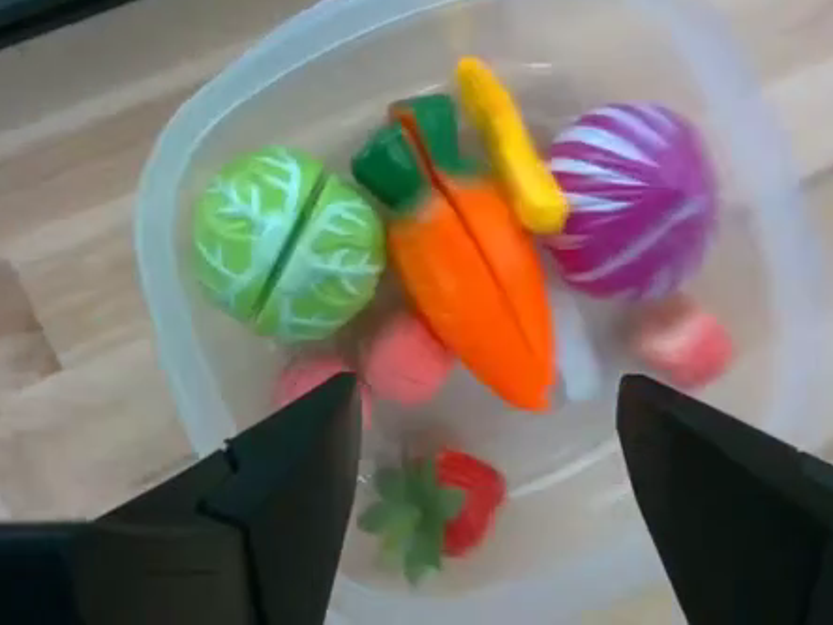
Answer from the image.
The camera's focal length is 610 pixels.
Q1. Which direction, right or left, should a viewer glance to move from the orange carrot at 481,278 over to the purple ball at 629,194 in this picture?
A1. right

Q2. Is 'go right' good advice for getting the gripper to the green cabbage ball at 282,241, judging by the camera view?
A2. no

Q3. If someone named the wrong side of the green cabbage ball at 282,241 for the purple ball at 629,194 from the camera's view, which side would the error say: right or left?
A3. left

